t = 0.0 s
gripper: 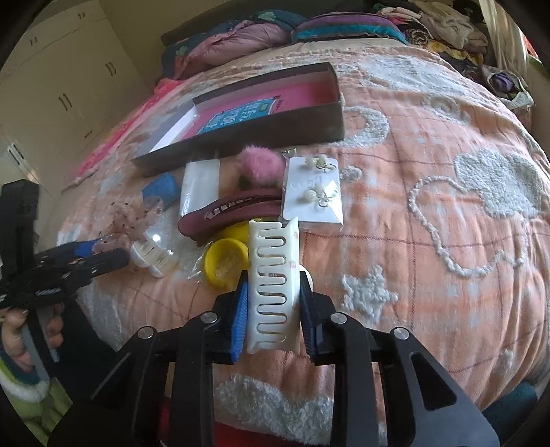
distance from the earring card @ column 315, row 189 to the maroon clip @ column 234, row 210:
6.1 centimeters
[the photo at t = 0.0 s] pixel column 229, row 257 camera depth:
15.2 centimeters
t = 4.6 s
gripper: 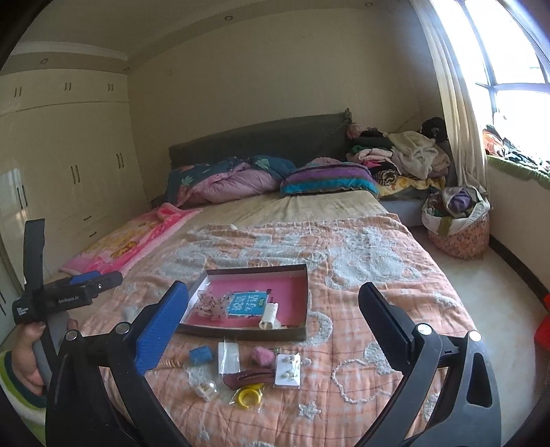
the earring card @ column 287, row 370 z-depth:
29.0 centimeters
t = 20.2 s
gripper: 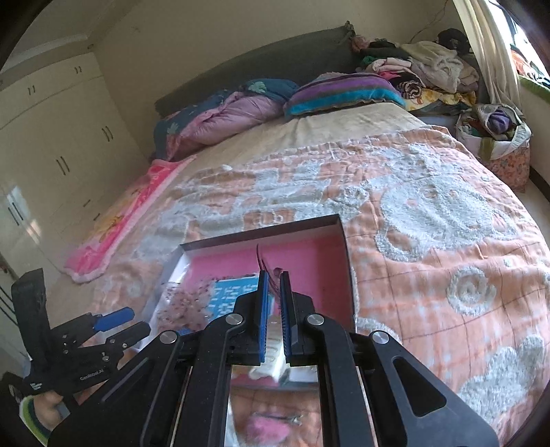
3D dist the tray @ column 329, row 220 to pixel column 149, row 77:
272.0 centimeters
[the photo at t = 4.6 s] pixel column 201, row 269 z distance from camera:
67.5 centimeters
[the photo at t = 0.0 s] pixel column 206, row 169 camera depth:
20.8 centimeters
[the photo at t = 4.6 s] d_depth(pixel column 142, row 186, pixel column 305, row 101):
63.9 centimeters
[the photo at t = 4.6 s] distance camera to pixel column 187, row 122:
230.6 centimeters
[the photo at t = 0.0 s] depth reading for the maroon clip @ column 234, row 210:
15.4 centimeters
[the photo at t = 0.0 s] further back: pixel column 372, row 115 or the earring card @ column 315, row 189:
pixel column 372, row 115
